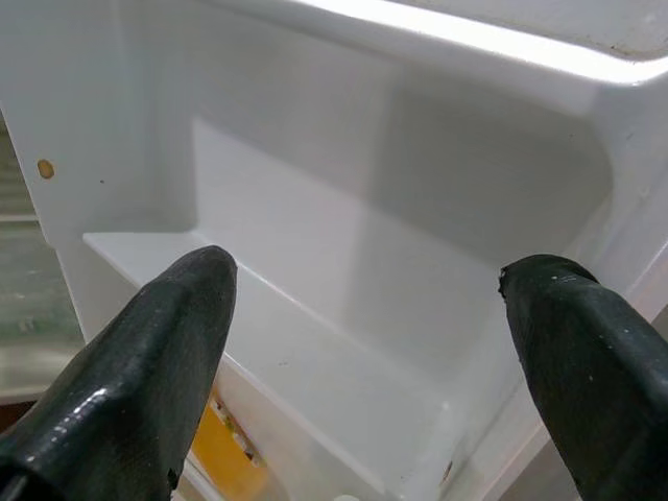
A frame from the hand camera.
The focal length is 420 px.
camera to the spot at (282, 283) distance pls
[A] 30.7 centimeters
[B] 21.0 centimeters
A
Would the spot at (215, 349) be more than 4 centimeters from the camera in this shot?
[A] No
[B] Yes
B
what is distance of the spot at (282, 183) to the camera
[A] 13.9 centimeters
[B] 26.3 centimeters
B
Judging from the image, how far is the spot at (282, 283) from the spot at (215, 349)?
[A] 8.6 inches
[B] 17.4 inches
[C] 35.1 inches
A
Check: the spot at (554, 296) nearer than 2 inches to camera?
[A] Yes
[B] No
B
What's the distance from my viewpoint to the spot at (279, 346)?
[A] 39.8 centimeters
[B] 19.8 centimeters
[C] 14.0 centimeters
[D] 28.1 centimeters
D
